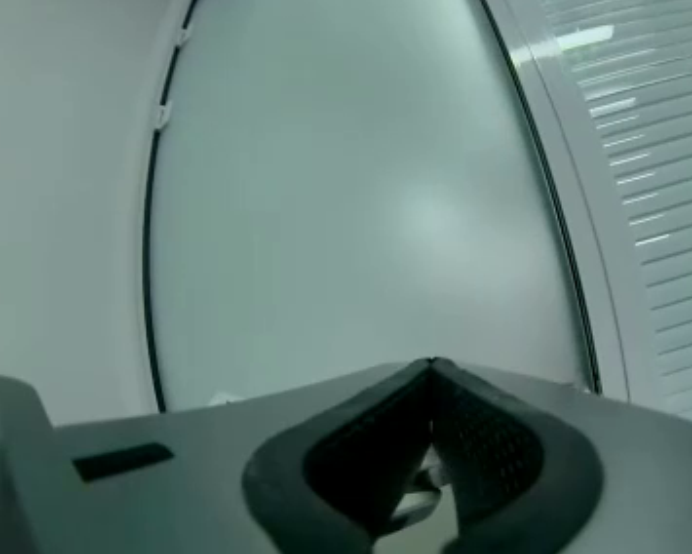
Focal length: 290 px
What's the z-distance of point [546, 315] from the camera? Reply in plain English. Approximately 24.2 cm.
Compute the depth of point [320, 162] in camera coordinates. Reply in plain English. Around 40.2 cm.
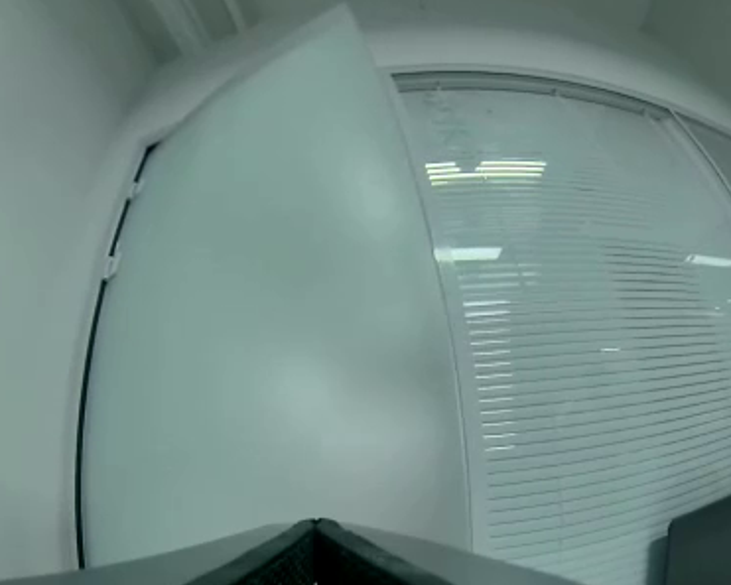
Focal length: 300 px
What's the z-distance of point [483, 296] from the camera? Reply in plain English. Approximately 59.3 cm.
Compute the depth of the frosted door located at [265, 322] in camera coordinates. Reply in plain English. Around 61.5 cm.
